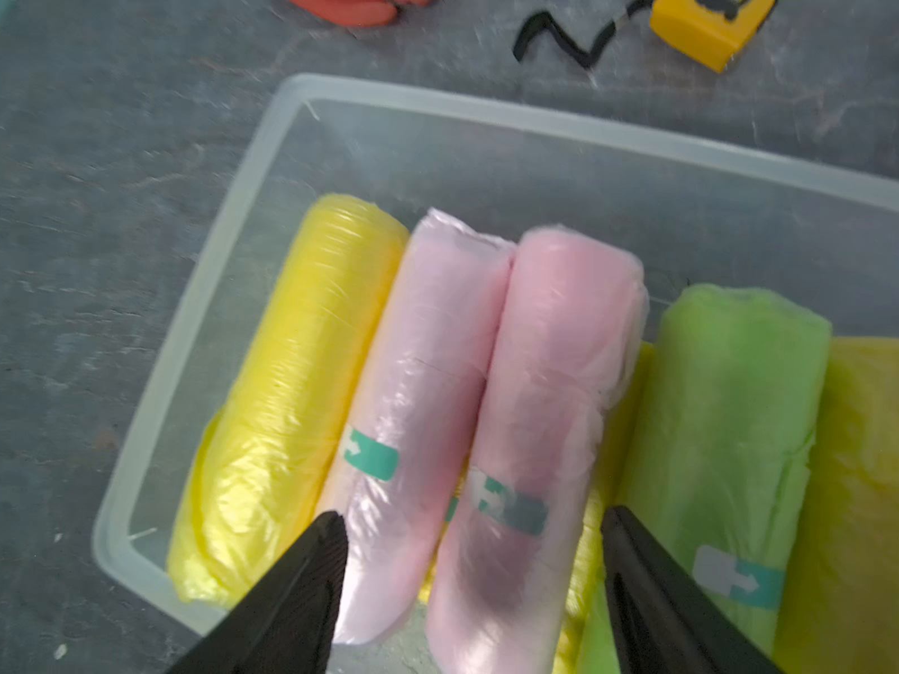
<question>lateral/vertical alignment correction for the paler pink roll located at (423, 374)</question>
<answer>Left: 1.7 cm / up: 1.4 cm</answer>
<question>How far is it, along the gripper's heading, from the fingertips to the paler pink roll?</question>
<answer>Roughly 5.0 cm</answer>
